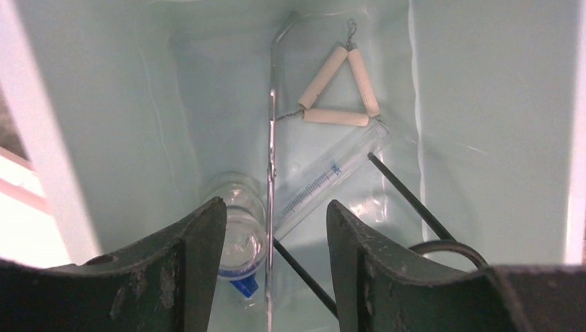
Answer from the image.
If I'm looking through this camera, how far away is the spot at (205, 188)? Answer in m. 0.244 metres
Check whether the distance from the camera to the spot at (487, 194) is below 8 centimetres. no
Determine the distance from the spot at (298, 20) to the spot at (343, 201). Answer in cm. 15.2 centimetres
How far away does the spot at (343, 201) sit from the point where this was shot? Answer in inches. 10.8 inches
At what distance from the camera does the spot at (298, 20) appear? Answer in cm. 23.3 centimetres
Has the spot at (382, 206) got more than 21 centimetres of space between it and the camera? yes
